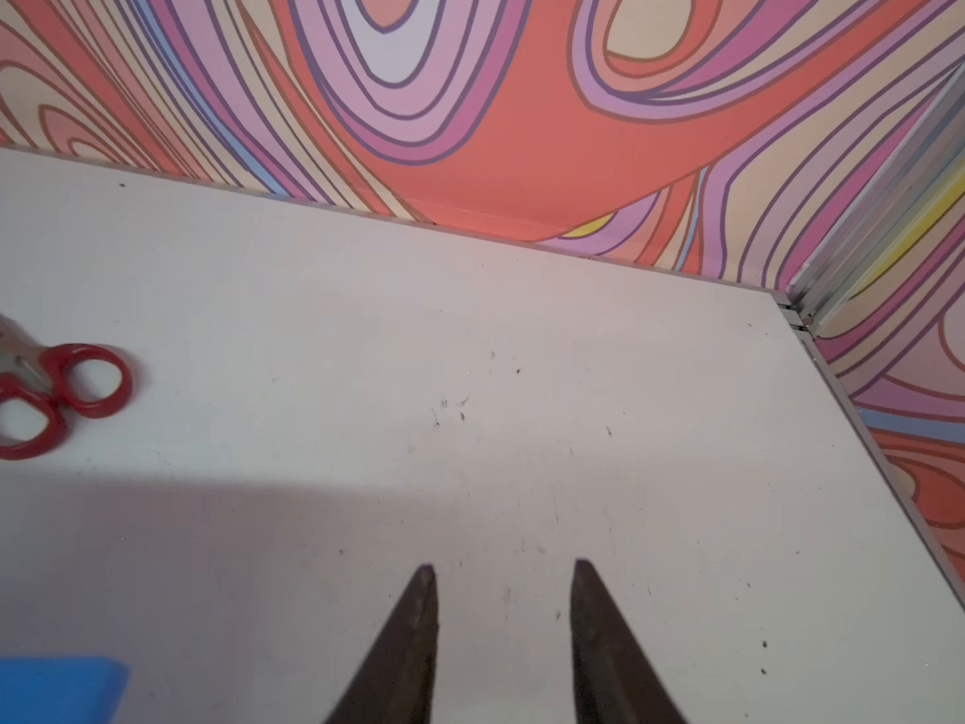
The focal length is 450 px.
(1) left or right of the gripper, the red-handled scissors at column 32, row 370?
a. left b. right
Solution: a
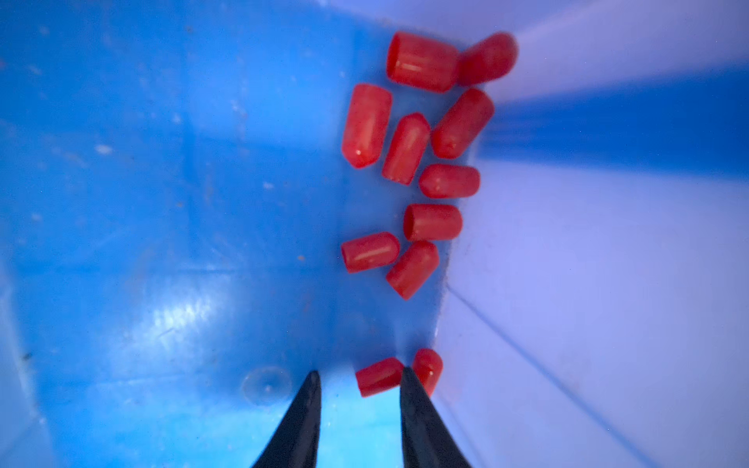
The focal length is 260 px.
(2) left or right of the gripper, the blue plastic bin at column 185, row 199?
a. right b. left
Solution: b
